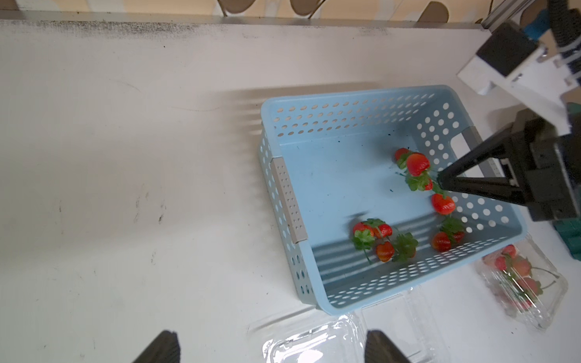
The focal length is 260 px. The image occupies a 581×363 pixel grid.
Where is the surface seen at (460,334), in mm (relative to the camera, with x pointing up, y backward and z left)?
(-185, -346, -218)

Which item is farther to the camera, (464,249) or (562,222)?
(562,222)

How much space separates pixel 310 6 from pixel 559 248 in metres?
0.58

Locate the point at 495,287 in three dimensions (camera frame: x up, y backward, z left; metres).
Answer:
(-0.143, -0.393, -0.292)

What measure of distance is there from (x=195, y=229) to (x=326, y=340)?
0.19m

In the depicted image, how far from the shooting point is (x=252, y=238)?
1.005 feet

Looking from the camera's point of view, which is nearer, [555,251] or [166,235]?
[166,235]

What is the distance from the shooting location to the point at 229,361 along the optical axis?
253 mm

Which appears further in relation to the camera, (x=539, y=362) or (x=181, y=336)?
(x=539, y=362)

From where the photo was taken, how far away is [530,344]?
0.38 meters

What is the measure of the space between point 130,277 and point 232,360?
13.0 cm

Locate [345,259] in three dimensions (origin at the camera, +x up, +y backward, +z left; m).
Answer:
(-0.092, -0.330, -0.068)

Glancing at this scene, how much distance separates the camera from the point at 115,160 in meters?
0.29

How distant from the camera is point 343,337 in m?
0.30

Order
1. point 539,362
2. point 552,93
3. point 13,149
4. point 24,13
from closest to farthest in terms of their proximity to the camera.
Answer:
point 552,93, point 13,149, point 24,13, point 539,362

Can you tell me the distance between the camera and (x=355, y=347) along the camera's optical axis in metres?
0.30

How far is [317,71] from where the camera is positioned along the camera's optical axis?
1.463 ft

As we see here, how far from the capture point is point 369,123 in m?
0.40

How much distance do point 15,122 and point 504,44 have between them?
479mm

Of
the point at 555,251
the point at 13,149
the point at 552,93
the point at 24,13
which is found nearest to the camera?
the point at 552,93

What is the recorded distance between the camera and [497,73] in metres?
0.24

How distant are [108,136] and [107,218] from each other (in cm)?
9.5

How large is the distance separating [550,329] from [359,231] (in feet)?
1.06
